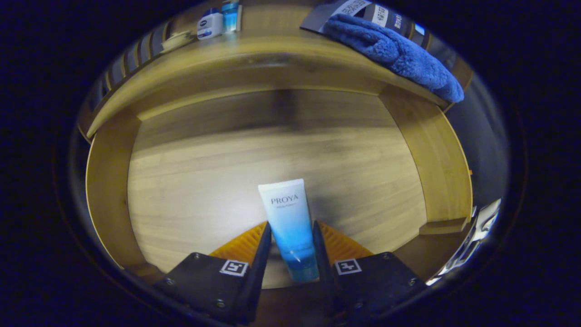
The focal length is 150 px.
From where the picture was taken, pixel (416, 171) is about 0.192 meters away.
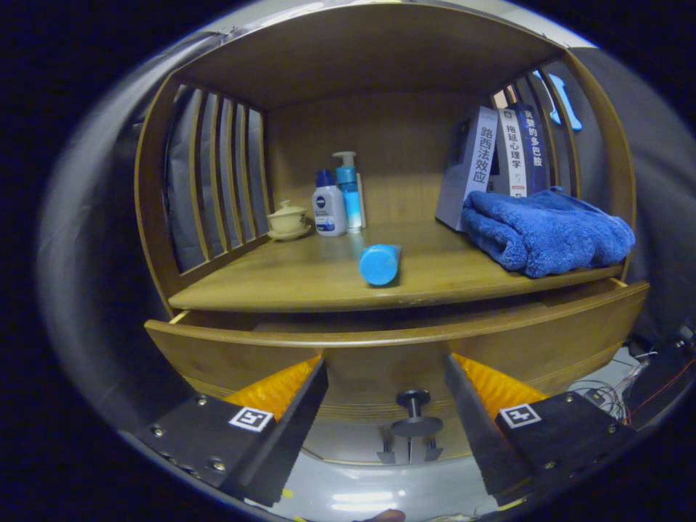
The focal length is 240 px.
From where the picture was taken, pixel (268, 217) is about 0.431 meters away.
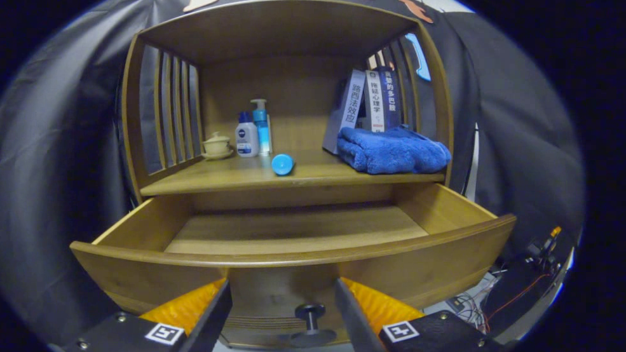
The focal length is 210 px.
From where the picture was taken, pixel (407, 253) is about 0.130 meters away.
